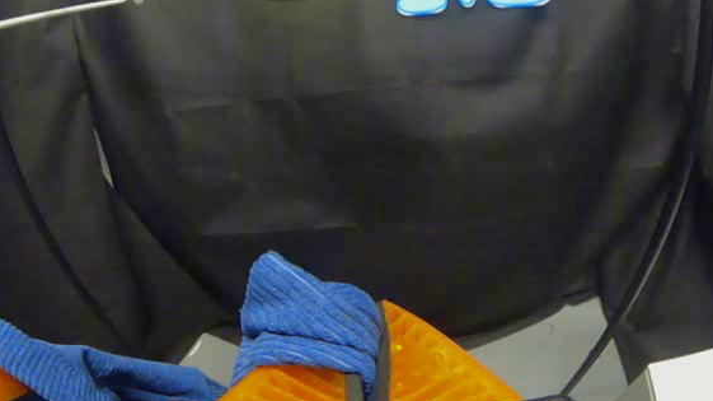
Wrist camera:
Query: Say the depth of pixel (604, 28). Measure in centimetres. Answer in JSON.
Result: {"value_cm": 75.9}
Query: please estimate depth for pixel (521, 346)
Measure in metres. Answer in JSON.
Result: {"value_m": 1.126}
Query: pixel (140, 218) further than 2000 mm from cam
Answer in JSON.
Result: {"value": false}
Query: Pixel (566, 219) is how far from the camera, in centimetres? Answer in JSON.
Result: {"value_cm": 102.4}
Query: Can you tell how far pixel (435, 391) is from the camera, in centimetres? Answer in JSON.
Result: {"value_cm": 9.7}
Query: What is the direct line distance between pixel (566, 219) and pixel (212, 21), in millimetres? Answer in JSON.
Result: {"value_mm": 1075}
